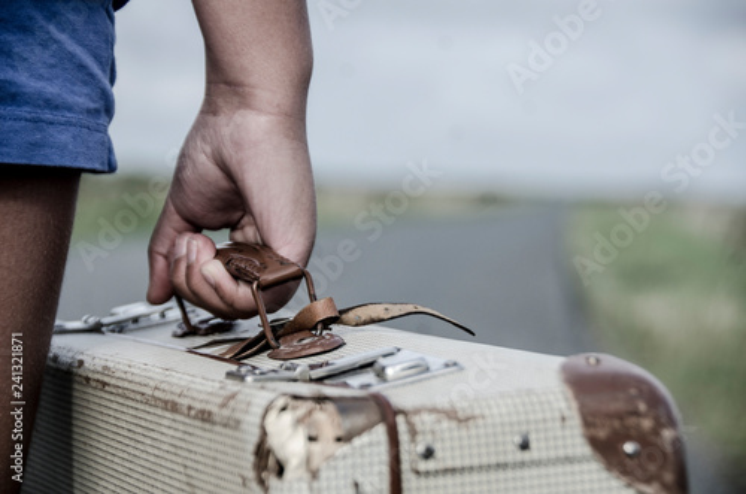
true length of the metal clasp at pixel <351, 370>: 10.1 centimetres.
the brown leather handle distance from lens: 71.5 centimetres.
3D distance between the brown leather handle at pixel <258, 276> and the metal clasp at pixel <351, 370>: 8.7 centimetres.
